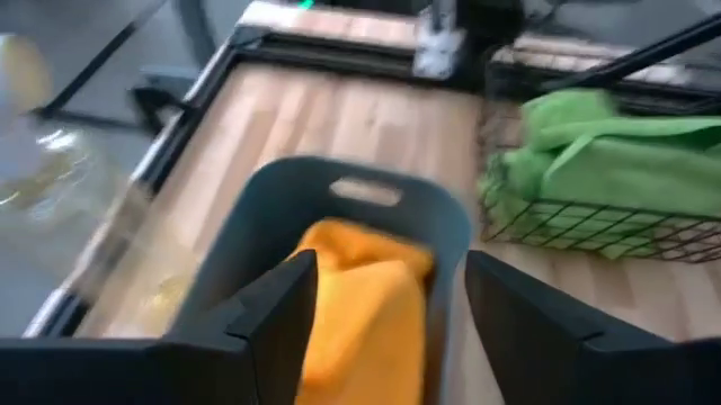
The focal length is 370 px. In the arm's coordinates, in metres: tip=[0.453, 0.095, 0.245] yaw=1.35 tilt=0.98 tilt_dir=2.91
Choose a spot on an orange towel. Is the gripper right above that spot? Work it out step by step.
Orange towel: pixel (364, 353)
Spot straight below the gripper: (376, 384)
Error right in the image: about -0.008 m
Error up in the image: about 0.018 m
Image right, in the arm's axes = (cos(yaw), sin(yaw)) = (cos(1.35), sin(1.35)) = (0.219, 0.976)
Image up, in the arm's axes = (-sin(yaw), cos(yaw)) = (-0.976, 0.219)
Move = error right * image right + error up * image up = -0.008 * (0.219, 0.976) + 0.018 * (-0.976, 0.219) = (-0.019, -0.004) m
Goal = tip + move = (0.453, 0.095) + (-0.019, -0.004) = (0.434, 0.091) m
Length of the move = sqrt((-0.019)^2 + (-0.004)^2) = 0.019 m
Lined up (within 0.02 m)? 0.019 < 0.02, so yes
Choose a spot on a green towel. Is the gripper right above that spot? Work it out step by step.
Green towel: pixel (602, 158)
Spot straight below the gripper: (376, 384)
Error right in the image: about 0.224 m
Error up in the image: about 0.195 m
Image right, in the arm's axes = (cos(yaw), sin(yaw)) = (cos(1.35), sin(1.35)) = (0.219, 0.976)
Image up, in the arm's axes = (-sin(yaw), cos(yaw)) = (-0.976, 0.219)
Move = error right * image right + error up * image up = 0.224 * (0.219, 0.976) + 0.195 * (-0.976, 0.219) = (-0.141, 0.261) m
Goal = tip + move = (0.453, 0.095) + (-0.141, 0.261) = (0.312, 0.356) m
Length of the move = sqrt((-0.141)^2 + 0.261^2) = 0.297 m
Lined up (within 0.02 m)? 0.297 >= 0.02, so no
